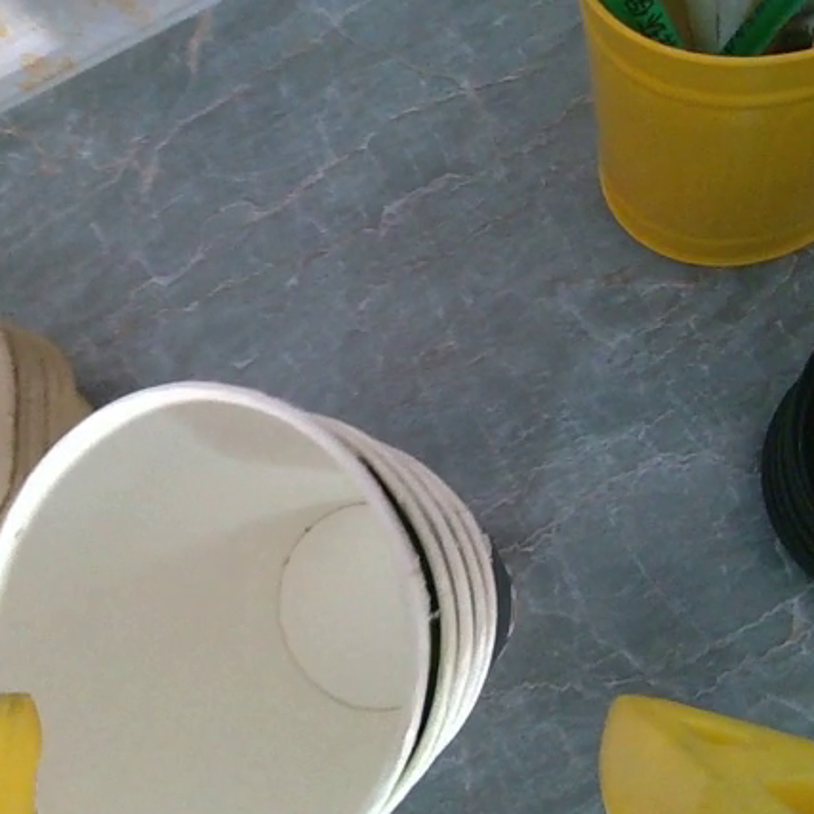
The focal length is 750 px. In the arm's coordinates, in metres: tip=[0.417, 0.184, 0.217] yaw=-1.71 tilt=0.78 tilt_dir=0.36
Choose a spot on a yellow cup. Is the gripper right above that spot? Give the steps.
Yellow cup: at (734, 157)
Going straight down, the gripper lands at: (423, 698)
Gap right in the picture ≈ 0.067 m
Gap up in the picture ≈ 0.137 m
Picture right, in the arm's axes = (cos(yaw), sin(yaw)) = (cos(-1.71), sin(-1.71)) = (-0.139, -0.990)
Picture up, in the arm's axes = (-sin(yaw), cos(yaw)) = (0.990, -0.139)
Move = gap right × picture right + gap up × picture up = 0.067 × (-0.139, -0.990) + 0.137 × (0.990, -0.139) = (0.126, -0.085) m
New position = tip + move = (0.417, 0.184) + (0.126, -0.085) = (0.543, 0.099) m
Length of the move = √(0.126² + (-0.085)²) = 0.152 m
Lined up (within 0.02 m)? 0.152 ≥ 0.02, so no
